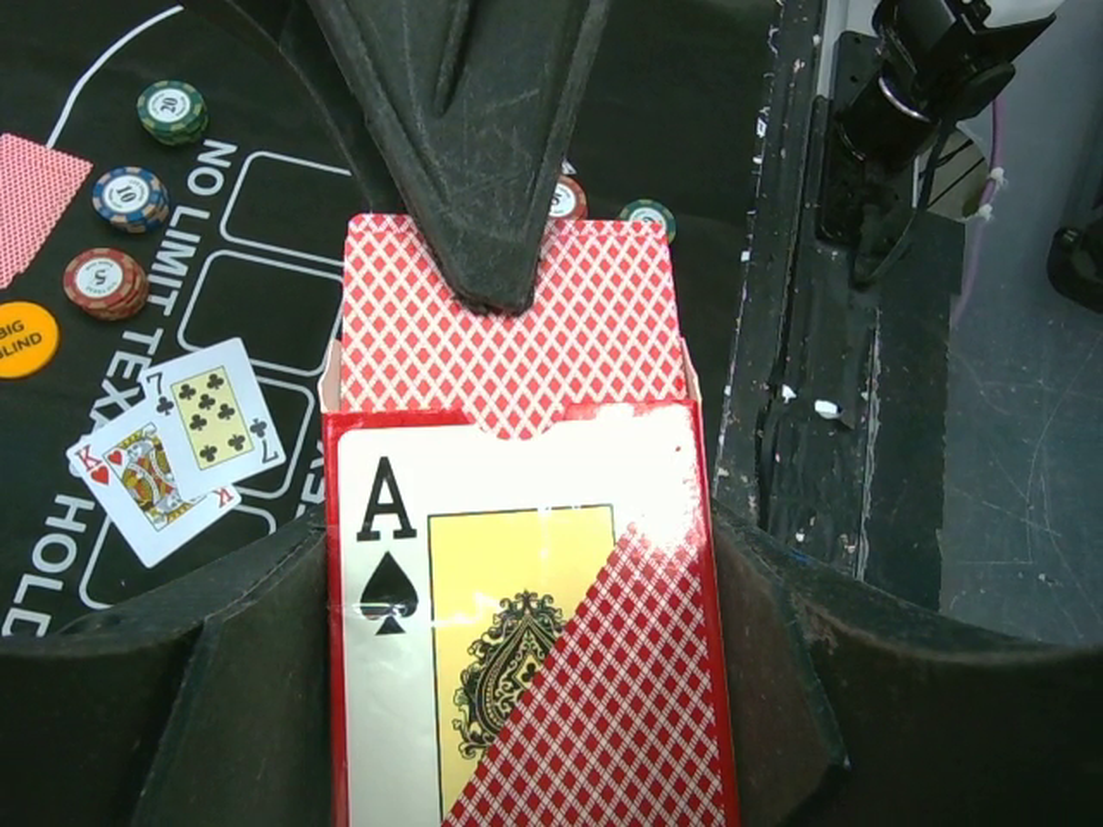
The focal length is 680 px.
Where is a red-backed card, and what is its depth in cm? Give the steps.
Pixel: (598, 340)
Opposite edges: (343, 323), (677, 332)
Apparent size = √((677 − 343)² + (332 − 323)²) = 334 px
Actual size ≈ 6.0 cm
Distance = focal length × actual size / apparent size = 680 × 6.0 / 334 = 12.2 cm
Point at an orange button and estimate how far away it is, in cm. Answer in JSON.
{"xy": [28, 328], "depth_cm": 40.7}
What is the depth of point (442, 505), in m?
0.108
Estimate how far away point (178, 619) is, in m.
0.076
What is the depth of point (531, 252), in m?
0.118
